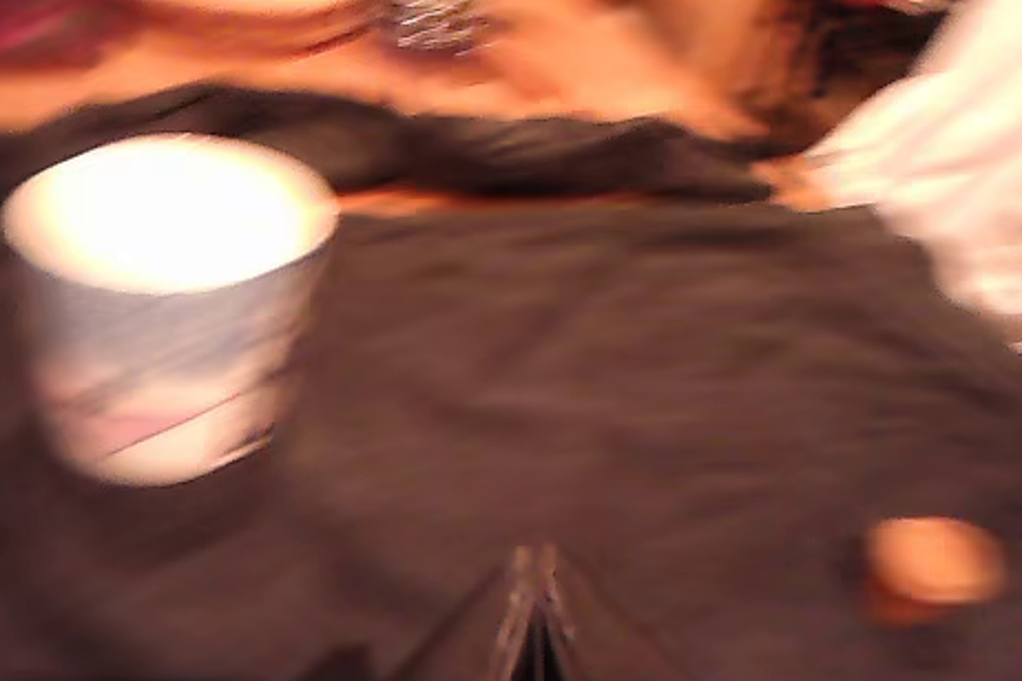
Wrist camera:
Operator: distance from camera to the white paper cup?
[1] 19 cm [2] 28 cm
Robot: 2
